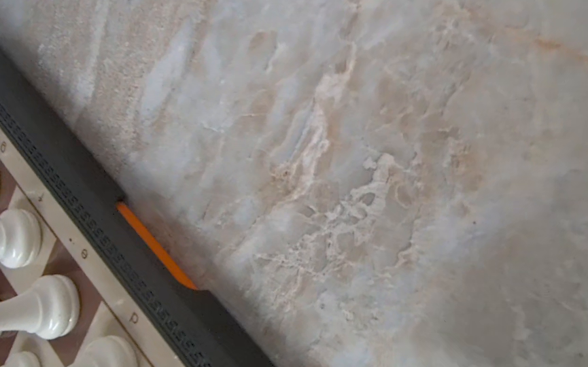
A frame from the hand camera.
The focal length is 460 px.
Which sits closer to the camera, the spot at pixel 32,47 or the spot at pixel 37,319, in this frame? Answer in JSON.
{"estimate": "spot at pixel 37,319"}
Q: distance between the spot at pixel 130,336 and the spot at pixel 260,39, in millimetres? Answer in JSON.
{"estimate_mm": 100}
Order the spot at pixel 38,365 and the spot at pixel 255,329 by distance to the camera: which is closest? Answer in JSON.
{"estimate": "spot at pixel 255,329"}
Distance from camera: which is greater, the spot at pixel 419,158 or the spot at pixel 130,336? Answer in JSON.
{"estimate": "spot at pixel 130,336"}
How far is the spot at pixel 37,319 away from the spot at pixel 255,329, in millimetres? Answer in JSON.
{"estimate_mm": 80}
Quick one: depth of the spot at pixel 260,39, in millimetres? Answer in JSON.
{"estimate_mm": 151}
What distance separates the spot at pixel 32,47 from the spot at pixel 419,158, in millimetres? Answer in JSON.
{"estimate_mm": 191}
